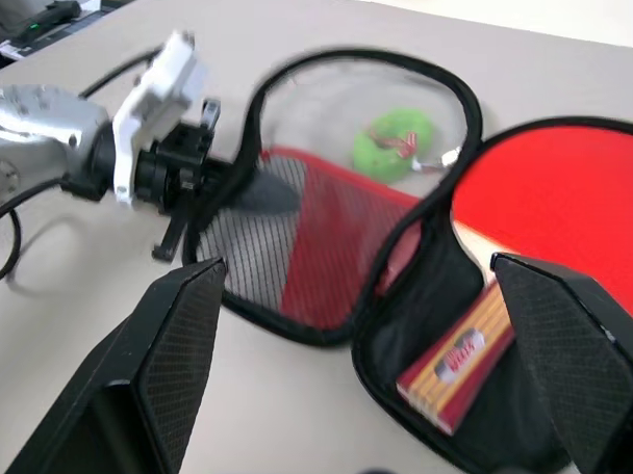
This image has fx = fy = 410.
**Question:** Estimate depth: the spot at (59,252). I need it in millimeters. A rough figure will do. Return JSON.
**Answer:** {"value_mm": 328}

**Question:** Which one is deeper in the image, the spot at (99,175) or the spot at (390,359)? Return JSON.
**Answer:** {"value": "spot at (99,175)"}

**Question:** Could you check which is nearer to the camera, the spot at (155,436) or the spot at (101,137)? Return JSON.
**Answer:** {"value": "spot at (155,436)"}

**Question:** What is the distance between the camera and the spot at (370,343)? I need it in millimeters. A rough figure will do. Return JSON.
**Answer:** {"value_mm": 235}

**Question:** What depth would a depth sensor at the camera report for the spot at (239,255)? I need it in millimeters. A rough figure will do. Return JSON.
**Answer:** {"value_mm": 280}

